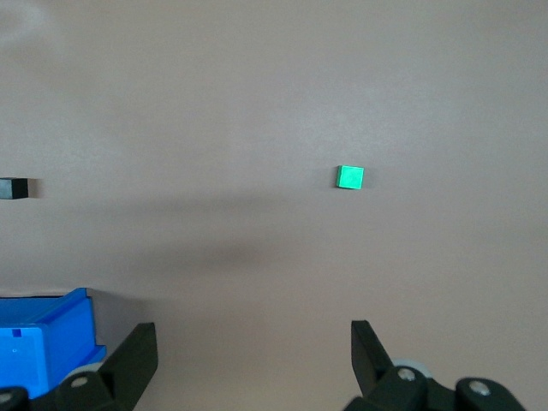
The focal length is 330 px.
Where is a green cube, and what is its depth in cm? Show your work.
Pixel: (349, 176)
Endpoints: (337, 176), (363, 178)
Size in the image = sqrt((363 - 337)^2 + (178 - 176)^2) = 26 px
Real size: about 4.2 cm
Depth = focal length * real size / size in the image = 330 * 4.2 / 26 = 53.3 cm
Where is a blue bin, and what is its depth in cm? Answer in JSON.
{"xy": [43, 342], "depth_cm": 47.4}
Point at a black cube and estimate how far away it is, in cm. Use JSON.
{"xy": [13, 189], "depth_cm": 56.6}
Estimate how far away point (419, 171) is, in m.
0.560
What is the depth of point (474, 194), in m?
0.561
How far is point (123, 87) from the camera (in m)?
0.564
